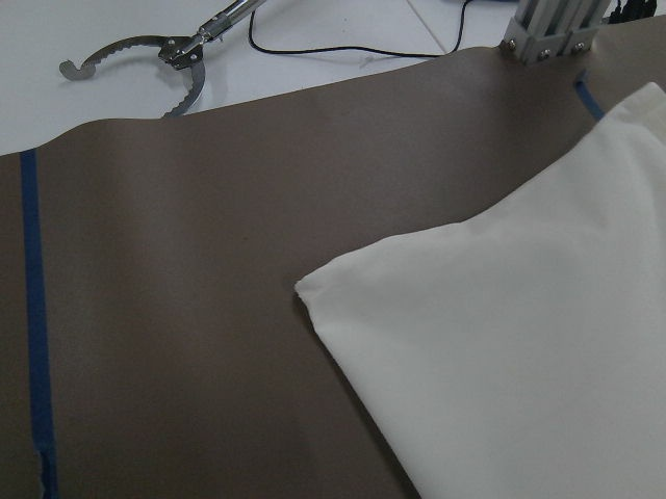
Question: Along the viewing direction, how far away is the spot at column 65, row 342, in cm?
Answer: From the lens, the spot at column 65, row 342 is about 25.9 centimetres away.

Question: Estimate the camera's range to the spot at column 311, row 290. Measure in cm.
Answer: From the lens, the spot at column 311, row 290 is about 27.9 centimetres away.

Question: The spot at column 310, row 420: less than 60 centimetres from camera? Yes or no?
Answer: yes

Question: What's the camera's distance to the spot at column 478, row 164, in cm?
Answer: From the lens, the spot at column 478, row 164 is about 33.4 centimetres away.

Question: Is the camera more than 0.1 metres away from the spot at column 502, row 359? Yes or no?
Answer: yes

